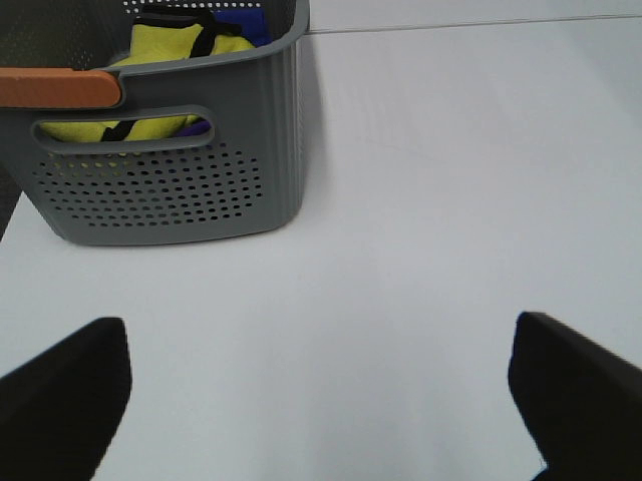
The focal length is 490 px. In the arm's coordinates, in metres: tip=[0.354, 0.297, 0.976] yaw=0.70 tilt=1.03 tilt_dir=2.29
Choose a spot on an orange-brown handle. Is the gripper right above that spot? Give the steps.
Orange-brown handle: pixel (55, 89)
Where the gripper would land: below the picture
Error right in the picture ≈ -0.151 m
Error up in the picture ≈ 0.186 m
Picture right, in the arm's axes = (cos(yaw), sin(yaw)) = (cos(0.70), sin(0.70)) = (0.765, 0.644)
Picture up, in the arm's axes = (-sin(yaw), cos(yaw)) = (-0.644, 0.765)
Move = error right × picture right + error up × picture up = -0.151 × (0.765, 0.644) + 0.186 × (-0.644, 0.765) = (-0.235, 0.045) m
Target = tip + move = (0.354, 0.297) + (-0.235, 0.045) = (0.119, 0.342) m
Length of the move = √((-0.235)² + 0.045²) = 0.239 m
Lined up (within 0.02 m)? 0.239 ≥ 0.02, so no
